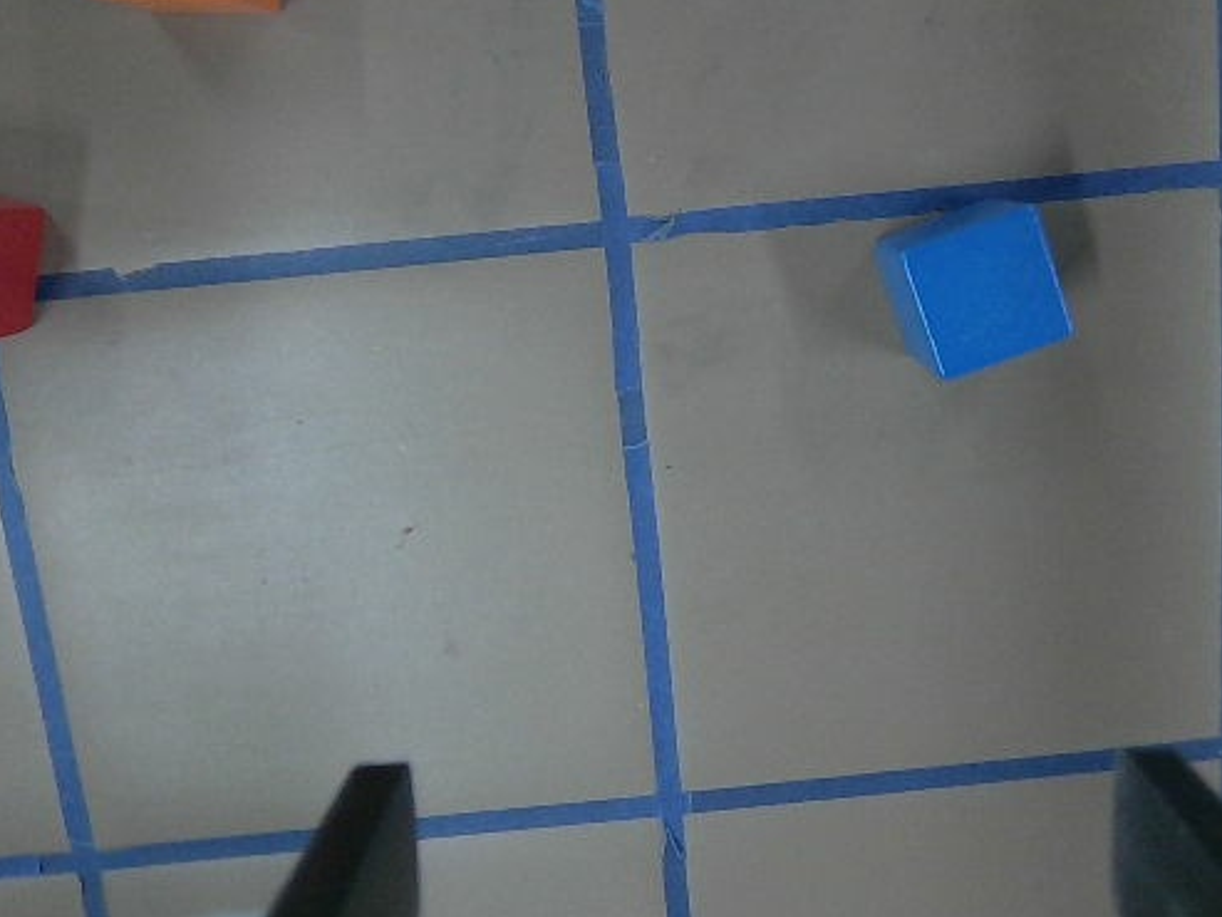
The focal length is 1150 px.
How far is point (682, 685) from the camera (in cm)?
47.1
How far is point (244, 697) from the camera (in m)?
0.467
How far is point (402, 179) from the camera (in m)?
0.433
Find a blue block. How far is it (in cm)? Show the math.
Position in the image: (972, 273)
Edge pixels: (898, 315), (1052, 260)
Size in the image = sqrt((1052 - 898)^2 + (315 - 260)^2) = 164 px
True size ≈ 5.6 cm
Distance from the camera = focal length * true size / size in the image = 1150 * 5.6 / 164 = 39.3 cm
